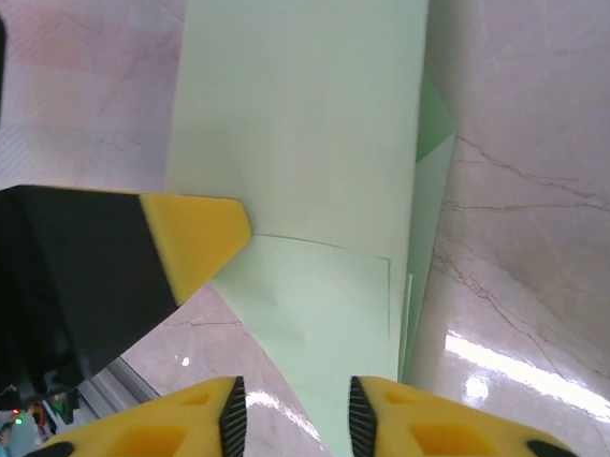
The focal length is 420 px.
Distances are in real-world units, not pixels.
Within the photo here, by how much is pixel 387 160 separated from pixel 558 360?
2.77 inches

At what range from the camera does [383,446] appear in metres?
0.064

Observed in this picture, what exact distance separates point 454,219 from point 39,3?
0.375 m

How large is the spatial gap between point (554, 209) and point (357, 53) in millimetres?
73

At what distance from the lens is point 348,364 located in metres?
0.147

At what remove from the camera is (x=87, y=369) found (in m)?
0.121

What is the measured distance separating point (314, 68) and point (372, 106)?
0.027 meters

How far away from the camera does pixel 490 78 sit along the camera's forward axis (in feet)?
0.362

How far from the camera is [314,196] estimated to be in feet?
0.481

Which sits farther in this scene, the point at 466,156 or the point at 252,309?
the point at 252,309

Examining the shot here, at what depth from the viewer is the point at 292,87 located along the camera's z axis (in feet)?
0.493

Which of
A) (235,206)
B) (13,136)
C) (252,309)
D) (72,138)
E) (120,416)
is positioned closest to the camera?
(120,416)

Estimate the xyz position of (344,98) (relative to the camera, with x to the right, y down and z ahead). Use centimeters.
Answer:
(1.3, -4.2, 13.8)

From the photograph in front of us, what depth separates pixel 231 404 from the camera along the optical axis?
0.259 ft

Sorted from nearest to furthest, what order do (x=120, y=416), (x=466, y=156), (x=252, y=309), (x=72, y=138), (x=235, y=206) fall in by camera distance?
(x=120, y=416)
(x=466, y=156)
(x=235, y=206)
(x=252, y=309)
(x=72, y=138)

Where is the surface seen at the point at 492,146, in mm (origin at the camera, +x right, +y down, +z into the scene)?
(49, -21, 112)

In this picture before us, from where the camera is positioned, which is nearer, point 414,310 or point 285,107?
point 414,310

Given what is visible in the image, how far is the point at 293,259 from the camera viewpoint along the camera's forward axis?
6.04 inches

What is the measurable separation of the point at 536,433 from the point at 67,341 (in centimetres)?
11.9

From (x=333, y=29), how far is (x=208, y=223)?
0.247ft

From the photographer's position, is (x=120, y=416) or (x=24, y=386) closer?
(x=120, y=416)

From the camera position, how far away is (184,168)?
0.628ft

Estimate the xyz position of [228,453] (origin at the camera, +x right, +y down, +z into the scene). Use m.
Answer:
(-0.015, 0.043, 0.079)
